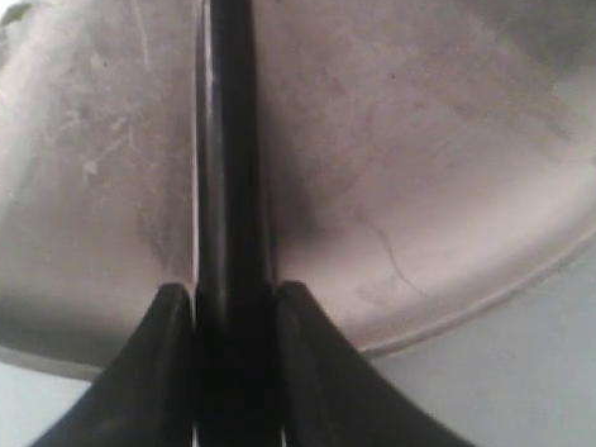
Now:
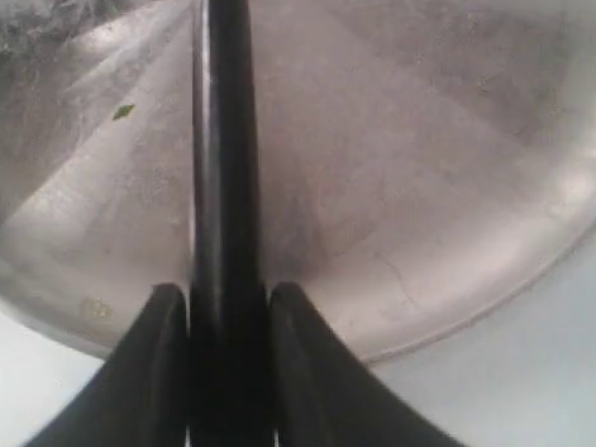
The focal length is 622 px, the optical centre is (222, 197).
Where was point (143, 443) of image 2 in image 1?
on the gripper
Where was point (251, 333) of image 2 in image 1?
on the gripper
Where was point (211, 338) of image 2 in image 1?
on the gripper
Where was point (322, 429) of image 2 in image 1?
on the gripper
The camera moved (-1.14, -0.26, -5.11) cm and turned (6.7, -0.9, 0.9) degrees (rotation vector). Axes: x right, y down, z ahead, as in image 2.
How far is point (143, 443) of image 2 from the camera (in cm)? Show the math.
Same point in image 1: it moves with the camera, so can't triangulate
Depth: about 7.5 cm
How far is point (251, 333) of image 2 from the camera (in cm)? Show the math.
Same point in image 1: it moves with the camera, so can't triangulate
Depth: about 10.0 cm
